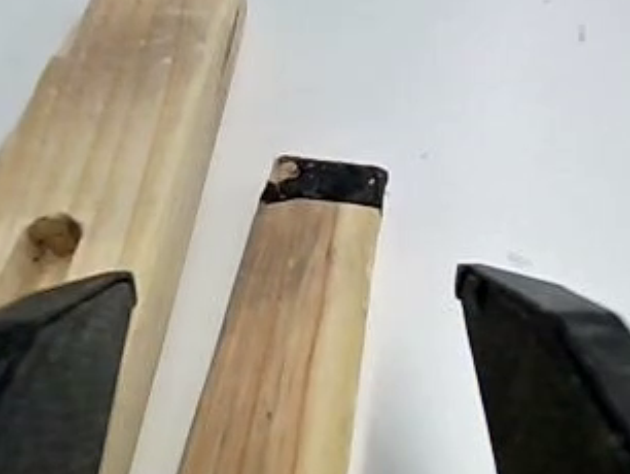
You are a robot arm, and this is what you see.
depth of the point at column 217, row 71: 15 cm.
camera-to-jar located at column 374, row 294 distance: Not in this picture.
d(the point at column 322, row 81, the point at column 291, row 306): 8 cm.
